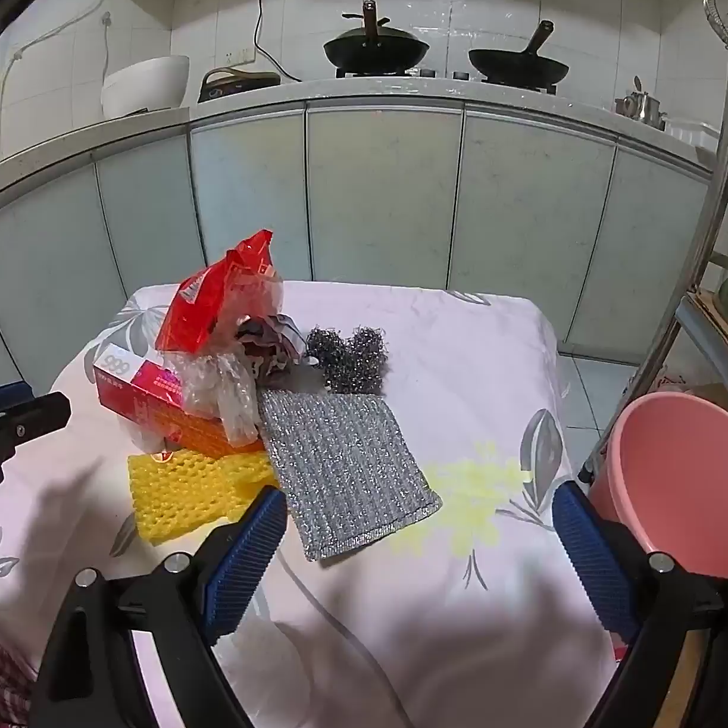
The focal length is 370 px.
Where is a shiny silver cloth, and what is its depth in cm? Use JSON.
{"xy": [347, 464], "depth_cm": 20.7}
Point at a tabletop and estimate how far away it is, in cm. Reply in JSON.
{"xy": [478, 619], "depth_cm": 16.6}
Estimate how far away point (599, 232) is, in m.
0.85
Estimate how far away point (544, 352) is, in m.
0.33
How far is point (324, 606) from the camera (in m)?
0.17
